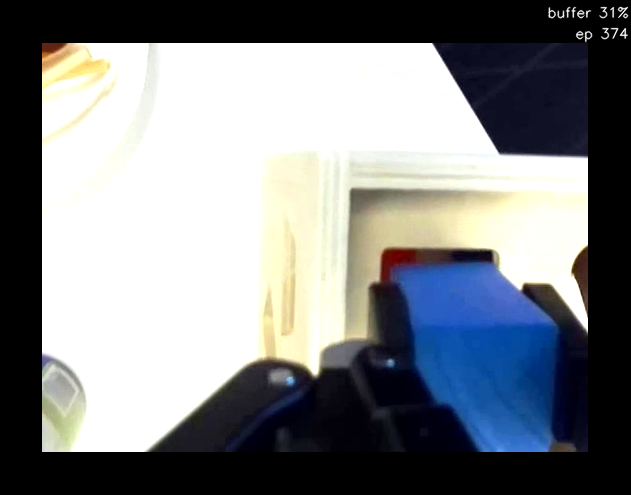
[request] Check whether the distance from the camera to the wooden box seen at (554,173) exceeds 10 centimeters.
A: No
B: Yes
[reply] B
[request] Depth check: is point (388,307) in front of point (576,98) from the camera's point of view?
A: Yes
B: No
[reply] A
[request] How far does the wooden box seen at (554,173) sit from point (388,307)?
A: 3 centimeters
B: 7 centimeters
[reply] B
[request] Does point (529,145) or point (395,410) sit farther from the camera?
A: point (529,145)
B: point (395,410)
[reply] A
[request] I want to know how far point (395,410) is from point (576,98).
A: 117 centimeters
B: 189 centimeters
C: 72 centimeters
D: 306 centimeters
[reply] A
